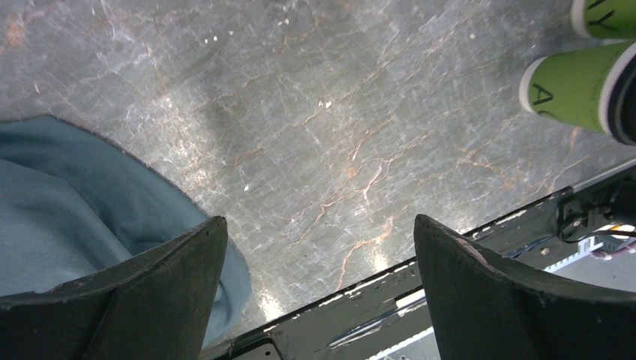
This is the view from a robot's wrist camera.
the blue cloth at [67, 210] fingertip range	0.17 m
